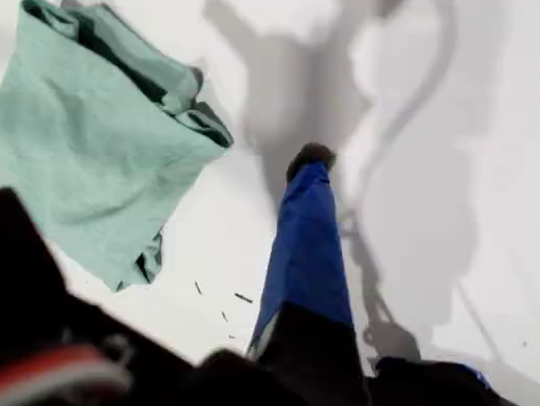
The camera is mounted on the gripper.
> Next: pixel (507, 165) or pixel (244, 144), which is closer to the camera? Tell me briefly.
The nearer one is pixel (507, 165).
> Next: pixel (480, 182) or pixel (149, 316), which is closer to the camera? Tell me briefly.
The nearer one is pixel (480, 182).
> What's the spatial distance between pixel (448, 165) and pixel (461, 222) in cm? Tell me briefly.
Looks like 3.8 centimeters.
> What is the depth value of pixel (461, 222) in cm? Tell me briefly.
31.6 centimeters, roughly.
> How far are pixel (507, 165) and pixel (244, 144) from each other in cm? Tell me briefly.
Straight line: 17.0 centimeters.
